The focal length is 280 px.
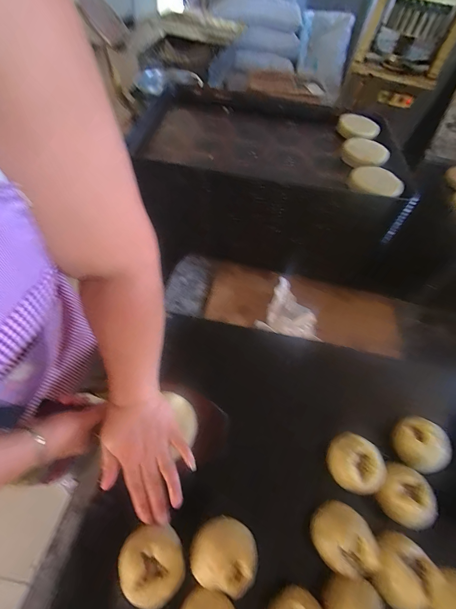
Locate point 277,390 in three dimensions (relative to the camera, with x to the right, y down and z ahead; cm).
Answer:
(10.4, 18.0, 57.6)

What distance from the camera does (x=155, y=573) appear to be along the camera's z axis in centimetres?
32.7

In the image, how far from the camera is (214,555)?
33.3cm

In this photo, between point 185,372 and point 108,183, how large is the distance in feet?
1.465

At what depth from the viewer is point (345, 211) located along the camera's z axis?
1.825ft

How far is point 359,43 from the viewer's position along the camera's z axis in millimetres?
1920

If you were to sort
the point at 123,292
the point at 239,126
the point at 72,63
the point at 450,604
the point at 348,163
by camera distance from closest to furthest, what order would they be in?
the point at 72,63 → the point at 123,292 → the point at 450,604 → the point at 348,163 → the point at 239,126

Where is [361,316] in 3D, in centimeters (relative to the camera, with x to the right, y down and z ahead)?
(31.3, 2.7, 64.8)

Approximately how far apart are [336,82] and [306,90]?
0.529m

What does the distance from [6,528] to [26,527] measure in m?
0.060

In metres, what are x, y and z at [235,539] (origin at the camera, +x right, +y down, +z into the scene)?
(0.010, 0.295, 0.347)

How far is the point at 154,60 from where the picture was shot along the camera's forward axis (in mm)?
1389

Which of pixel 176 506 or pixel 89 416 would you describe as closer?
pixel 176 506

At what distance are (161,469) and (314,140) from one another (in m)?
0.762

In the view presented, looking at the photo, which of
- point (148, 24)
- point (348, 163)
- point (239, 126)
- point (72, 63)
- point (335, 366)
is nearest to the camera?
point (72, 63)

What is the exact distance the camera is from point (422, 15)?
1.430 metres

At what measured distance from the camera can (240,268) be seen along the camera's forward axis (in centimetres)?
68.6

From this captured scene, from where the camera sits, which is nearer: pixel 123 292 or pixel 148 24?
pixel 123 292

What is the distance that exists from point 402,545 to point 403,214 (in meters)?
0.562

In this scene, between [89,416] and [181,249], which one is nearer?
[89,416]

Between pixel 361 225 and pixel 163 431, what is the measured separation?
55.3cm

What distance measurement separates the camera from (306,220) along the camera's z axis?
0.581 metres

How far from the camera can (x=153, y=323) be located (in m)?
0.330
